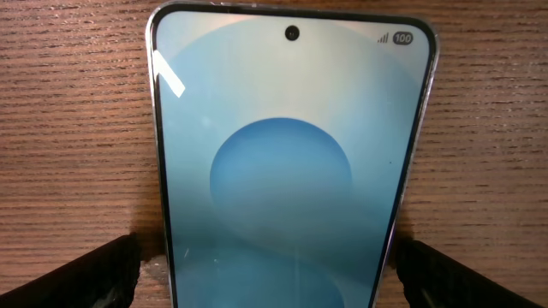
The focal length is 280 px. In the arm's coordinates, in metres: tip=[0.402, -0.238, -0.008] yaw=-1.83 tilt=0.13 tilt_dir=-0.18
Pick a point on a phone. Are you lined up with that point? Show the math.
Phone: at (289, 86)
Where the gripper would land: (271, 252)
Error right in the picture ~ 0.004 m
Error up in the picture ~ 0.056 m
Picture right, in the arm's axes = (cos(yaw), sin(yaw)) = (cos(-1.83), sin(-1.83)) = (-0.256, -0.967)
Picture up, in the arm's axes = (-sin(yaw), cos(yaw)) = (0.967, -0.256)
Move = error right * picture right + error up * picture up = 0.004 * (-0.256, -0.967) + 0.056 * (0.967, -0.256) = (0.053, -0.018) m
New position = tip + move = (0.402, -0.238) + (0.053, -0.018) = (0.455, -0.256) m
Length of the move = sqrt(0.053**2 + (-0.018)**2) = 0.056 m
Lined up (within 0.02 m)? 0.056 >= 0.02, so no
